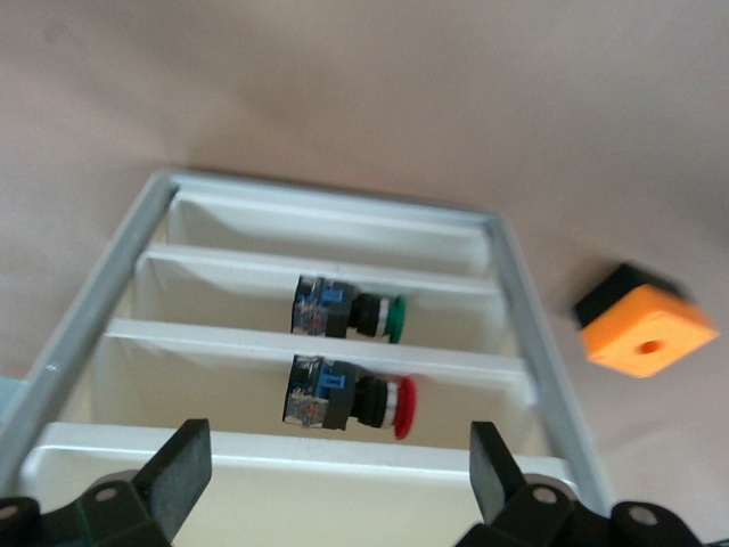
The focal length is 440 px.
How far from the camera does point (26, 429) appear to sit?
19.3 cm

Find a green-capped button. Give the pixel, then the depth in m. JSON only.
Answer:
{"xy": [349, 313], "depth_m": 0.302}

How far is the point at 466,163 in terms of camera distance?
0.35m

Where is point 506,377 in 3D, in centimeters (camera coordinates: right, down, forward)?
(8.7, 6.2, 27.6)

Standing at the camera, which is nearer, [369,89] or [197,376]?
[197,376]

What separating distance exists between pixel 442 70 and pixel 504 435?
0.25m

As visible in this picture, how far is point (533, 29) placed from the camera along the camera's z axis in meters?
0.28

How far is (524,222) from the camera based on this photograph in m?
0.39

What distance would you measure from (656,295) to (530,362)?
0.19 meters

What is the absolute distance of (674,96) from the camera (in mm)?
304

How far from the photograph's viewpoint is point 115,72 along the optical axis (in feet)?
1.00

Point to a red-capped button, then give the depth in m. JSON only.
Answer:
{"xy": [349, 394], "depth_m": 0.261}

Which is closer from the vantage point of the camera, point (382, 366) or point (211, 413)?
point (382, 366)

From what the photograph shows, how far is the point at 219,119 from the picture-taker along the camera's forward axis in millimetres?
327

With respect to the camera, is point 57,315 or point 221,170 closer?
point 221,170

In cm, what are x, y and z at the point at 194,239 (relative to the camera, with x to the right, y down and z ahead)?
(-14.3, -3.2, 36.3)

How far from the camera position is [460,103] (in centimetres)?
31.3

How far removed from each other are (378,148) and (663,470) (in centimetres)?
74.2

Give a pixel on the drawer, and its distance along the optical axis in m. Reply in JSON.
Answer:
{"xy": [286, 486], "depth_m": 0.213}
